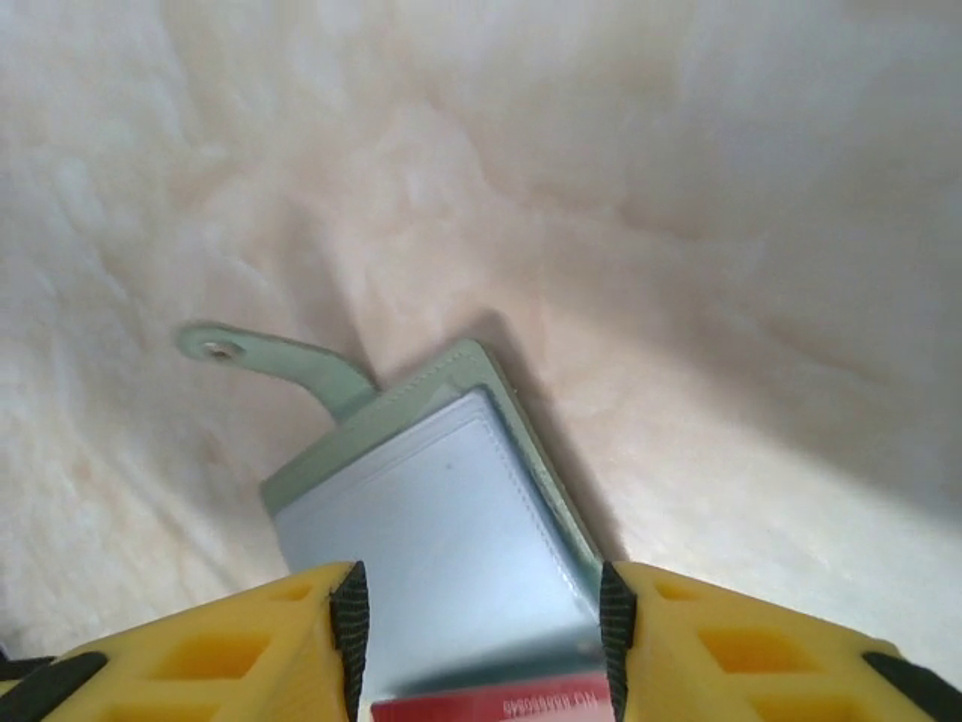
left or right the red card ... Right
